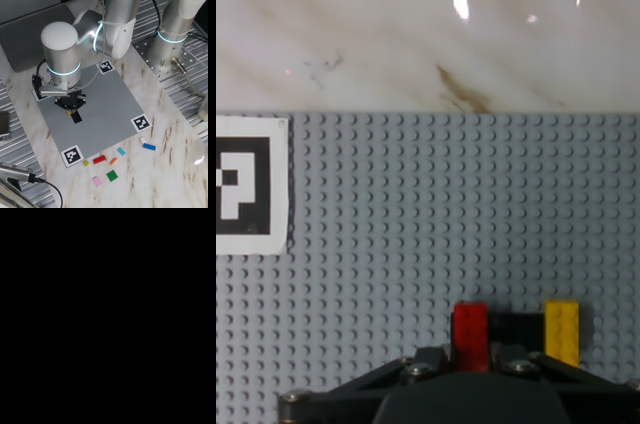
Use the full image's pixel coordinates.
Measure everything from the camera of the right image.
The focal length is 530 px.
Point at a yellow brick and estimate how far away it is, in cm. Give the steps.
Position in the image: (562, 332)
Opposite edges: (545, 333), (579, 333)
Apparent size = 579 - 545 = 34 px
Actual size ≈ 1.7 cm
Distance = focal length · actual size / apparent size = 530 · 1.7 / 34 = 26.5 cm
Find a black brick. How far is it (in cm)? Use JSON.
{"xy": [513, 324], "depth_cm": 27.1}
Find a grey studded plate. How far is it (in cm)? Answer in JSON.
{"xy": [452, 201], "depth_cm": 27.6}
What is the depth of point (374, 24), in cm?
27.6
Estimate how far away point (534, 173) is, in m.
0.28
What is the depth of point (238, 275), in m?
0.28
